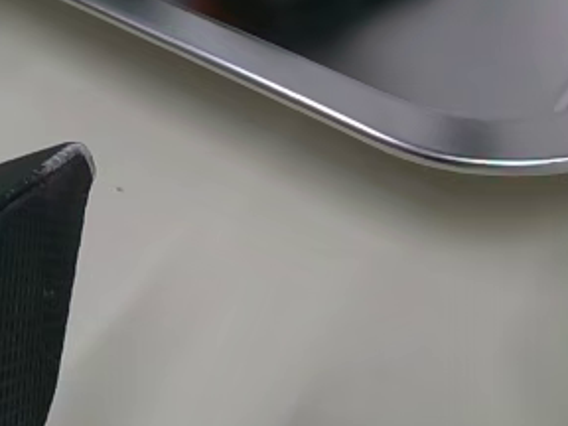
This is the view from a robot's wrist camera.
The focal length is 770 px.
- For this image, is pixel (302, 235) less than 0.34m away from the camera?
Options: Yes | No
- Yes
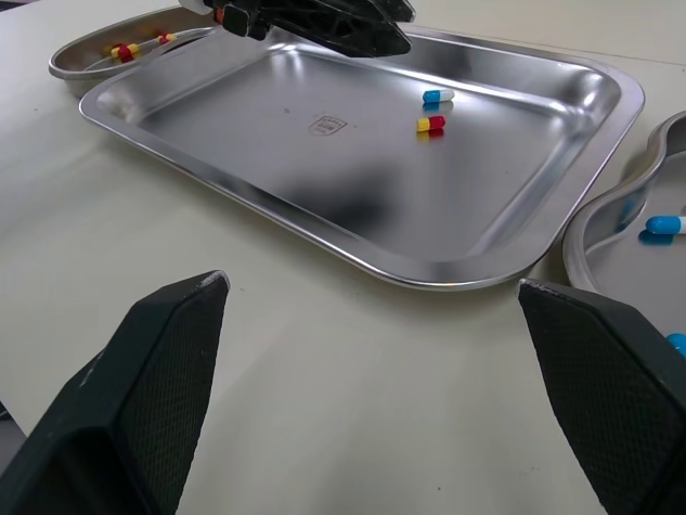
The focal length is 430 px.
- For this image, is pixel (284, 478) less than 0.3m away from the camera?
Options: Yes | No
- Yes
